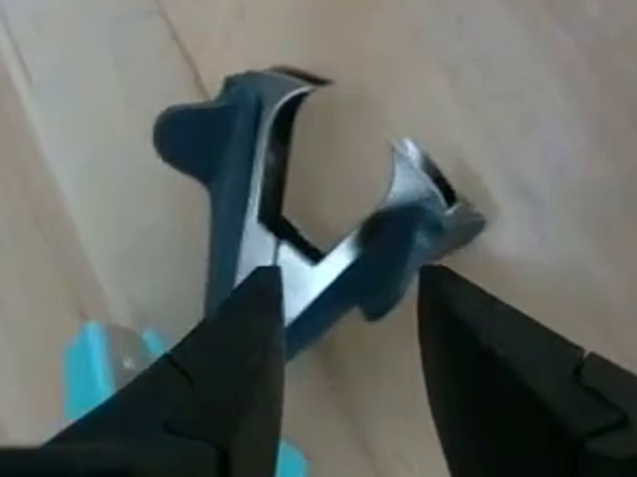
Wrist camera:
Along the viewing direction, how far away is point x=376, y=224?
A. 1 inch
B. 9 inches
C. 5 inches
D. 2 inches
C

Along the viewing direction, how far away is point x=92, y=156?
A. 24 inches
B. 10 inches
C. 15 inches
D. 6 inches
D

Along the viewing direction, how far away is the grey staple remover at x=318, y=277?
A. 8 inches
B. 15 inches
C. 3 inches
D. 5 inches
D

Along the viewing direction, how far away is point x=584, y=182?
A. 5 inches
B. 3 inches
A

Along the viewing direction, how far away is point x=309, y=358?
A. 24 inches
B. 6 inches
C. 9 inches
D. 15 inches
B

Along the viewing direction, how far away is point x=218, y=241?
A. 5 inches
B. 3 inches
A

